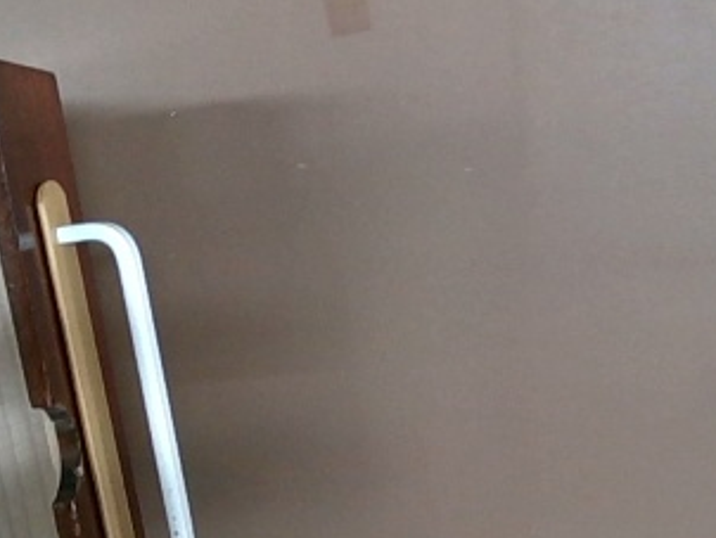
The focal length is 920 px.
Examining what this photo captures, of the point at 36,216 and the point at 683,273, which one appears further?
the point at 683,273

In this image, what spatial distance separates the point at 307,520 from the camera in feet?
1.858

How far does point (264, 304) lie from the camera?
0.548m

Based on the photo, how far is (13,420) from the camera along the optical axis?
1.389 ft

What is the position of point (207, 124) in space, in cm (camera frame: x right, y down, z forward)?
(-8.7, -8.4, 53.5)

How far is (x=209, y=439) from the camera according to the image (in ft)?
1.849

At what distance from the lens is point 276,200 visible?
538 mm

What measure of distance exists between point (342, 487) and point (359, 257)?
5.59 inches

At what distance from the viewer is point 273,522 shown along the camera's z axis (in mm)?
568

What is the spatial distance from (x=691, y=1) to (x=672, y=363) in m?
0.206

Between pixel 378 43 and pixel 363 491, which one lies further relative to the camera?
pixel 363 491

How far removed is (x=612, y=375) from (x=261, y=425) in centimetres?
21.2

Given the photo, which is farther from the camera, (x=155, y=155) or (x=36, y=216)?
(x=155, y=155)

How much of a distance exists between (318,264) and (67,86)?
17.9cm

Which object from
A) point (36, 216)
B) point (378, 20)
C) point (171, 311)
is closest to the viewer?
point (36, 216)

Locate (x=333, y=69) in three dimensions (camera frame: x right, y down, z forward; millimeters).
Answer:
(-14, -113, 524)

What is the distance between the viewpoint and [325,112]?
528 mm

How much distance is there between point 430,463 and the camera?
0.555 meters

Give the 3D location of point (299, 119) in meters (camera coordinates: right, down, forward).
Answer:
(-0.033, -0.086, 0.530)

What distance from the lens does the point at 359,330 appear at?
0.546 m

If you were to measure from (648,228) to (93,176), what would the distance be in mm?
324

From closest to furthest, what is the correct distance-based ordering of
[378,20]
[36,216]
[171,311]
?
1. [36,216]
2. [378,20]
3. [171,311]

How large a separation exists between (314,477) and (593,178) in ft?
0.800
